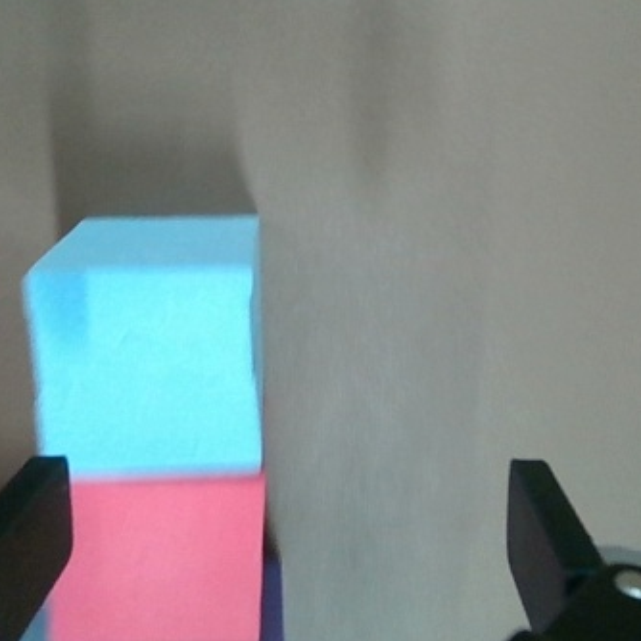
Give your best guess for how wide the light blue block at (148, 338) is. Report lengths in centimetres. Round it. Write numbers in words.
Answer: six centimetres
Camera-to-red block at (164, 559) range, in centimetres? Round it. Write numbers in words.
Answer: twenty centimetres
